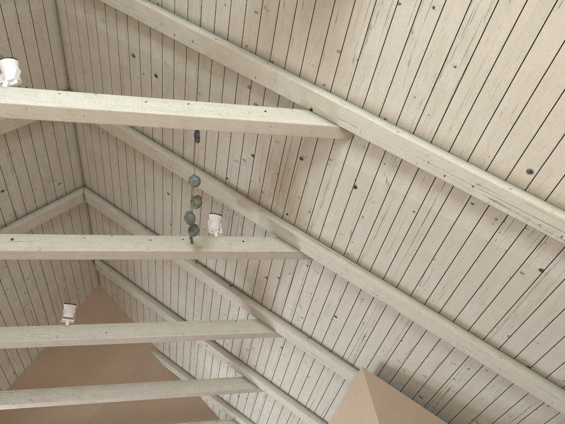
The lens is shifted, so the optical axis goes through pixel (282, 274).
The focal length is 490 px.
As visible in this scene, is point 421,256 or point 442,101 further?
point 421,256

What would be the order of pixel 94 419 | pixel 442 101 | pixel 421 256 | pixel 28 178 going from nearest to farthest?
pixel 442 101
pixel 421 256
pixel 28 178
pixel 94 419

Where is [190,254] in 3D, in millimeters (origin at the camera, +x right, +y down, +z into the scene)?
(-368, -81, 1942)

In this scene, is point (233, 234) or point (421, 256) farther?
point (233, 234)

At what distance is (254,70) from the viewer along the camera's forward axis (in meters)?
1.66

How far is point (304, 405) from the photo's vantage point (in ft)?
9.25

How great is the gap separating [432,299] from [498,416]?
1.96ft

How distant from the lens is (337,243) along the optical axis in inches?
76.7

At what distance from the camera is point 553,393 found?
1708 mm

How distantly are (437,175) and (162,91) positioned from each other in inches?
47.5

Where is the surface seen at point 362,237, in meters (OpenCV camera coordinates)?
(0.31, -0.14, 1.86)

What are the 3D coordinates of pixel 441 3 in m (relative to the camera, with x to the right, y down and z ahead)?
(0.41, -0.71, 1.26)

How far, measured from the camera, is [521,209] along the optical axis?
4.61 ft

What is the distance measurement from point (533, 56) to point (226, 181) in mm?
1264

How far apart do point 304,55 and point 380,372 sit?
4.61 feet

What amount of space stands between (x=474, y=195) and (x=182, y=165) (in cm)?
126

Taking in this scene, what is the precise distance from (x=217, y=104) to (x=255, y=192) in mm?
550

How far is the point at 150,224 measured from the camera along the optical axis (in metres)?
2.66

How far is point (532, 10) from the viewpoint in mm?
1160

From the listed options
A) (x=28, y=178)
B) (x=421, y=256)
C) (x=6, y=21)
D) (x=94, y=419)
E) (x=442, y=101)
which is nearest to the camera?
(x=442, y=101)

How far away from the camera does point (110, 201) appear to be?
276 cm

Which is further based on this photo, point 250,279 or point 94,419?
point 94,419

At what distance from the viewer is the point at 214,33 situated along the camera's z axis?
5.62 feet
